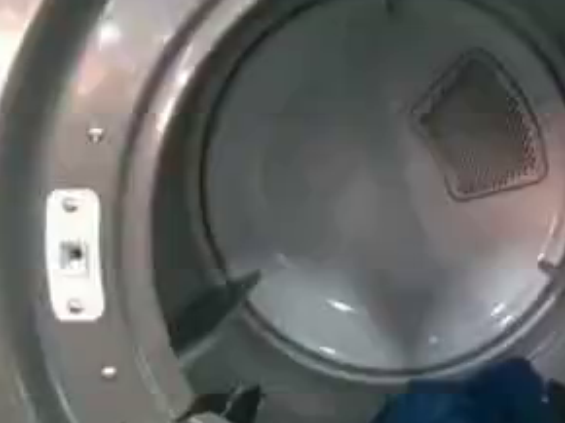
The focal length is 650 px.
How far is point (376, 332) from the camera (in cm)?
15.4
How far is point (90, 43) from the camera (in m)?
0.058
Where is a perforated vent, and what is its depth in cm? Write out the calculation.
Position in the image: (476, 125)
Edge pixels: (450, 71), (509, 190)
Size in the image = sqrt((509 - 450)^2 + (190 - 71)^2) = 133 px
True size ≈ 3.1 cm
Distance from the camera = focal length * true size / size in the image = 650 * 3.1 / 133 = 15.2 cm
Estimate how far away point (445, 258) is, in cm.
15.5
